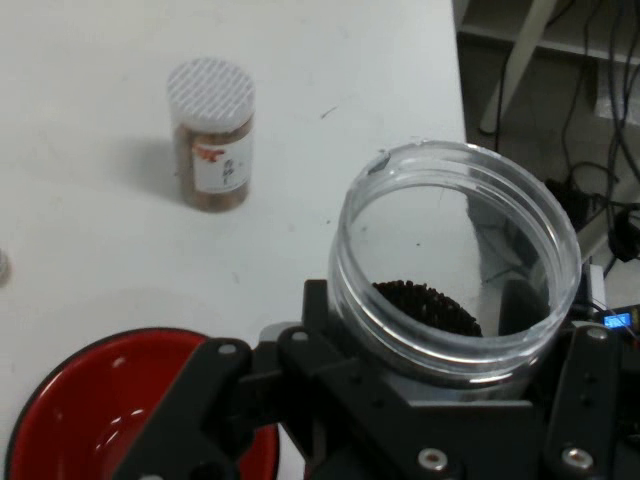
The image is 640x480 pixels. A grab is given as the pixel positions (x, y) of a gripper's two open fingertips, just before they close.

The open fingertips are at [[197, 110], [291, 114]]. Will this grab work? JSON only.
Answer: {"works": false, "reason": "finger_hits_object"}

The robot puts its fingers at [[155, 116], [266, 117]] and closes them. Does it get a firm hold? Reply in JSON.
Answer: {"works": true}

